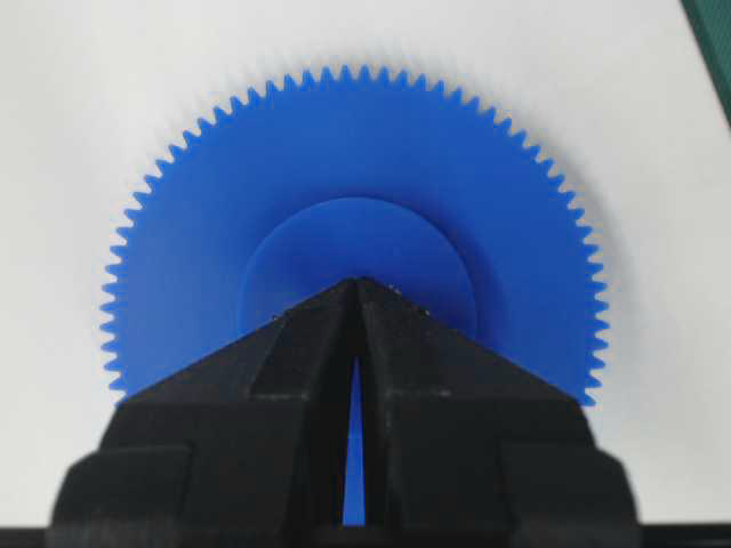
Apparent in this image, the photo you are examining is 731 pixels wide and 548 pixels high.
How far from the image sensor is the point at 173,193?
0.181m

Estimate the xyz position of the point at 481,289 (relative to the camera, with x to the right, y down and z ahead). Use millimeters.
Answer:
(26, 1, 161)

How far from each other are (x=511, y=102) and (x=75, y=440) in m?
0.151

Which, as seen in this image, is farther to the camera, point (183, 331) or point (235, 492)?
point (183, 331)

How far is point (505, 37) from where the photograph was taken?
0.194 metres

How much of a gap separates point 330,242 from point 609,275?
0.238 ft

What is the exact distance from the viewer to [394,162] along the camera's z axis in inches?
6.91

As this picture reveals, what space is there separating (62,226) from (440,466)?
6.65 inches

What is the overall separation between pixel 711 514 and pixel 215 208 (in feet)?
0.480

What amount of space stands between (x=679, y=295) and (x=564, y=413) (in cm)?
12.5

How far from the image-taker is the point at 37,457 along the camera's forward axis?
0.687 ft

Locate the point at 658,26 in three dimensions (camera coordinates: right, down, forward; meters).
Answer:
(0.075, -0.065, 0.187)

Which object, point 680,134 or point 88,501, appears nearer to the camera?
point 88,501

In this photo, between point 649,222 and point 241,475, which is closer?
point 241,475

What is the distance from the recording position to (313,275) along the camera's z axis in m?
0.172

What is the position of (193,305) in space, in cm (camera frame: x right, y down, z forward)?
(-4.0, 0.5, 17.8)

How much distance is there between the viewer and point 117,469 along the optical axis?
70mm

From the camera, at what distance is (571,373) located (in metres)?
0.175

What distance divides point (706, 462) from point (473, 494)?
0.145 meters

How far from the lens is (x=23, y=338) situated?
0.691 ft

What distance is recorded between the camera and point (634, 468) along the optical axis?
190 mm
